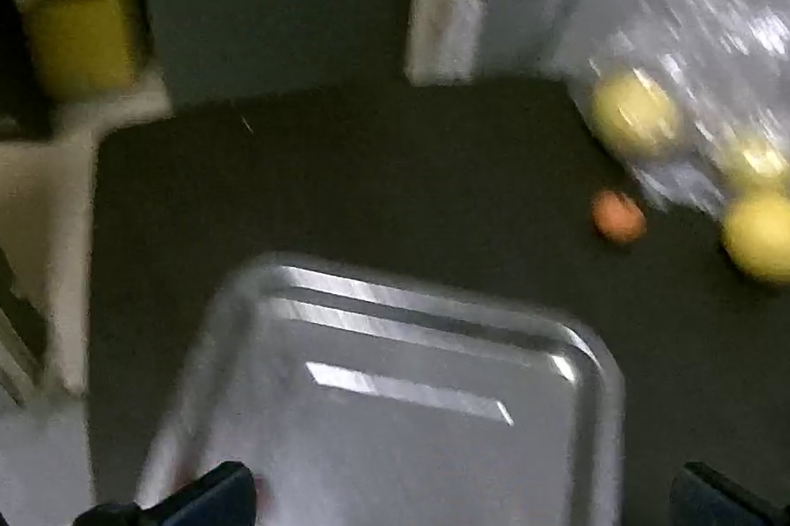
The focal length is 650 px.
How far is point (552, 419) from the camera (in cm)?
31.9
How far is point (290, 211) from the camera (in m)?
0.370
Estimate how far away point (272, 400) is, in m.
0.302
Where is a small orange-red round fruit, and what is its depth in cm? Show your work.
Pixel: (621, 220)
Opposite edges: (600, 193), (634, 240)
Size in the image = √((634 - 600)² + (240 - 193)²) = 58 px
Actual size ≈ 3.6 cm
Depth = focal length × actual size / size in the image = 650 × 3.6 / 58 = 40.3 cm
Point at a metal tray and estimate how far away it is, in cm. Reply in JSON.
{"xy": [412, 430], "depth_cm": 30.6}
